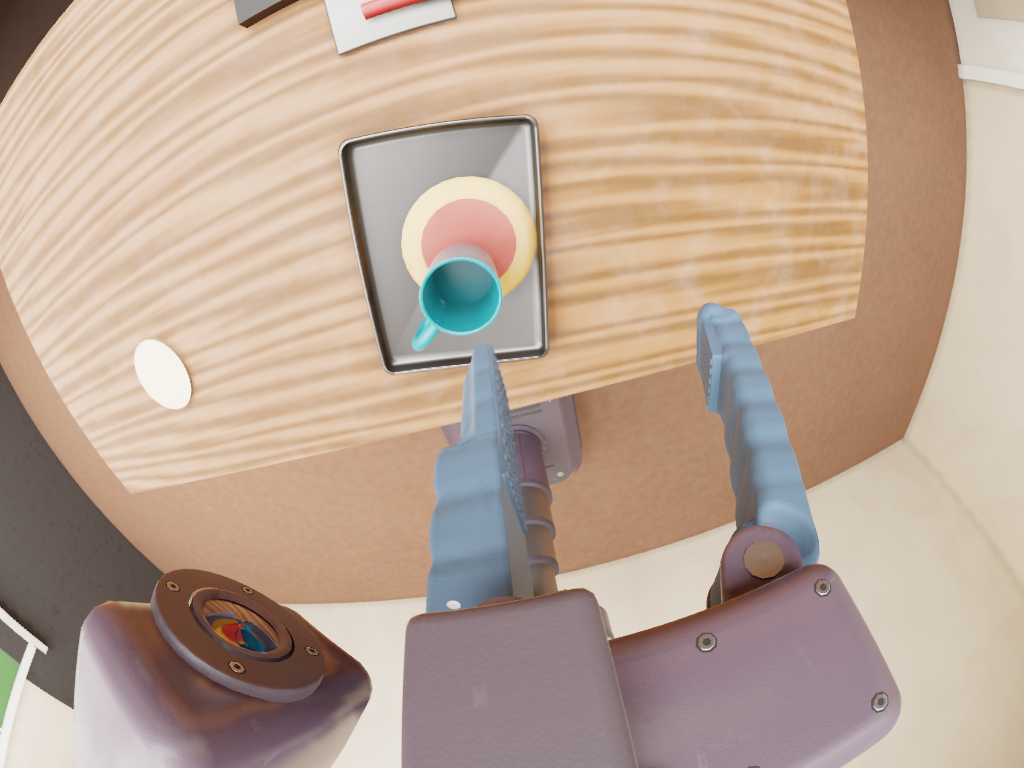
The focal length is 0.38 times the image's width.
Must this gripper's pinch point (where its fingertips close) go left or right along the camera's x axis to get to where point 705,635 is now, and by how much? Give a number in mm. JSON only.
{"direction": "right", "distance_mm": 42}

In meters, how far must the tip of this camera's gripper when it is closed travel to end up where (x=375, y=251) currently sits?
0.192

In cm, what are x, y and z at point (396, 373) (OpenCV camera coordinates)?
(-11.1, -1.0, 36.6)

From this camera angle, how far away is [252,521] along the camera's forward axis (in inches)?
66.10

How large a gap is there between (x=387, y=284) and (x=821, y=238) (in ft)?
1.569

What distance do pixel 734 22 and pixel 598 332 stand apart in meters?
0.355

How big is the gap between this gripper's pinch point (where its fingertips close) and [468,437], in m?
0.072

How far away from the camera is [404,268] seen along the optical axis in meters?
0.326

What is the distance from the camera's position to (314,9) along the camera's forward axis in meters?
0.189

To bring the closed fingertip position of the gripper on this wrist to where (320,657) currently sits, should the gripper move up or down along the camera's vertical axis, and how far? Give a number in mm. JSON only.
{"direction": "down", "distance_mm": 66}

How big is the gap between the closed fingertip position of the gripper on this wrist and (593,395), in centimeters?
125.3

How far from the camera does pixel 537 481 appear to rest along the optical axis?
3.389 ft

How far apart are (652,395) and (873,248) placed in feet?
4.208

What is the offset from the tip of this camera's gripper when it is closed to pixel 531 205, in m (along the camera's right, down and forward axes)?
(0.022, -0.144, 0.103)

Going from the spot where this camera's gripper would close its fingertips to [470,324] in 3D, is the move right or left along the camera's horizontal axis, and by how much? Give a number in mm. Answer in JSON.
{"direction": "left", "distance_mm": 26}

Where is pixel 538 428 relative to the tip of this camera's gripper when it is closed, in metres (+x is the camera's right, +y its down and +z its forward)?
(0.088, 0.145, 1.016)

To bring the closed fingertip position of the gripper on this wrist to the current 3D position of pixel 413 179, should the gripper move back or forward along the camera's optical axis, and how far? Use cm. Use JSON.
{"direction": "forward", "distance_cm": 8.2}

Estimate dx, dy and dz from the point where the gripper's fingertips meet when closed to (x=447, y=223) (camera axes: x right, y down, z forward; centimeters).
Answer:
(-4.7, -12.5, 9.6)

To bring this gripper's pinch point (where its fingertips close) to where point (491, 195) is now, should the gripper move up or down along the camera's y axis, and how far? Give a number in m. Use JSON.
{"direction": "up", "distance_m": 0.146}

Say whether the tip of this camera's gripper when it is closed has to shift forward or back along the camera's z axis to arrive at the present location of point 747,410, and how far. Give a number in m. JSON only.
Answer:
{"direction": "back", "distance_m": 0.089}
